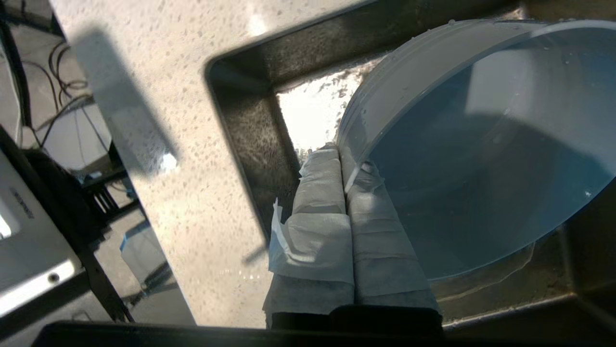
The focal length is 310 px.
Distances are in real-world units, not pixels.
Kindly provide the distance between the spot at pixel (x=449, y=15) and the spot at pixel (x=83, y=152). Roughly is fine. Answer: The distance is about 40 in.
Give a pixel on the speckled counter, and its distance along the optical axis in inches. It may not be in the frame, in which case answer "unknown". Answer: (x=187, y=159), 11 in
